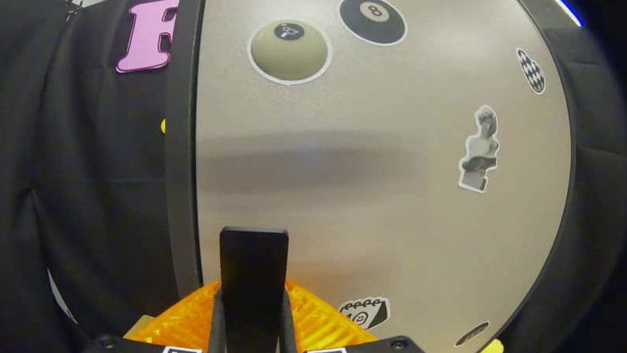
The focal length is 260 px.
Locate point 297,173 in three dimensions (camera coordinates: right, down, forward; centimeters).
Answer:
(-0.8, -0.2, 13.7)

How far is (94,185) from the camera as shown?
0.536 m

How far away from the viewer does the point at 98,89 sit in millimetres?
516

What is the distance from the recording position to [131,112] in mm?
548

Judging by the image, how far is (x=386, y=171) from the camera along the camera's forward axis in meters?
0.142

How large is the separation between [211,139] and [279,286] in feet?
0.313

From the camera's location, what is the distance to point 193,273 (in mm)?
134

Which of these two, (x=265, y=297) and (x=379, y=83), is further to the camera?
(x=379, y=83)

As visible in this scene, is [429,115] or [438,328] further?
[438,328]

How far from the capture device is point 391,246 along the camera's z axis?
0.150m

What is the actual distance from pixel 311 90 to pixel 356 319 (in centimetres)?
17.7

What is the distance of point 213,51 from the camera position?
124 millimetres

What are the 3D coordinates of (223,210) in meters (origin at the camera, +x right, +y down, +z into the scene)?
(-0.051, 0.022, 0.135)

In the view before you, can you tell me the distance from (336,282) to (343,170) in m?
0.081

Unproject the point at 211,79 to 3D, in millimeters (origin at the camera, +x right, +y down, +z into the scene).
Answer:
(-56, -65, 126)

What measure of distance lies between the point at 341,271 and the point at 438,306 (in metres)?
0.109

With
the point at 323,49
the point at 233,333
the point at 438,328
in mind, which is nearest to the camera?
the point at 233,333

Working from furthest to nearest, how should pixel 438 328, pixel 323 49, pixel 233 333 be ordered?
pixel 438 328 > pixel 323 49 > pixel 233 333

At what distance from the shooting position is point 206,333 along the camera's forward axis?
72 mm

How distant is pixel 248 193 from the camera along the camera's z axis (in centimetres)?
13.5

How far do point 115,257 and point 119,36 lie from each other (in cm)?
84.5

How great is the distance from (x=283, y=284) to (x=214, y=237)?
0.055 m

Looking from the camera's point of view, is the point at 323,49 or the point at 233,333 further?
the point at 323,49
